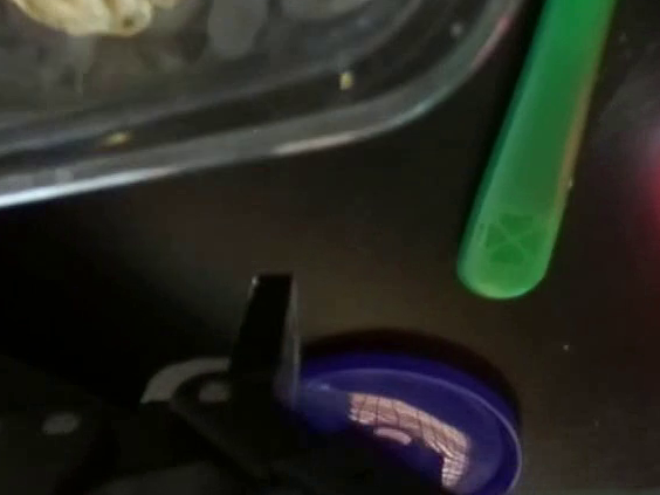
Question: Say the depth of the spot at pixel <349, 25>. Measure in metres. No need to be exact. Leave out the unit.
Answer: 0.10

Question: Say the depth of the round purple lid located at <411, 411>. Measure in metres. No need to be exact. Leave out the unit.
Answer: 0.26

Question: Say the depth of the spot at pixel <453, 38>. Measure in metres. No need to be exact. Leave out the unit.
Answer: 0.10

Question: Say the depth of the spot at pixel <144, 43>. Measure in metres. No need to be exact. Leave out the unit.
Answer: 0.12

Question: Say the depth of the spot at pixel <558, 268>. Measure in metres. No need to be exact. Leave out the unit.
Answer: 0.22

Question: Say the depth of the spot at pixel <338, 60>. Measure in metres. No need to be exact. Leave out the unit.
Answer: 0.11

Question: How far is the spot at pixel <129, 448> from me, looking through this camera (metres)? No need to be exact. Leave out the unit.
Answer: 0.11

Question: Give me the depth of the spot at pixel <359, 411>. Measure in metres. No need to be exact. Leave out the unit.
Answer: 0.26

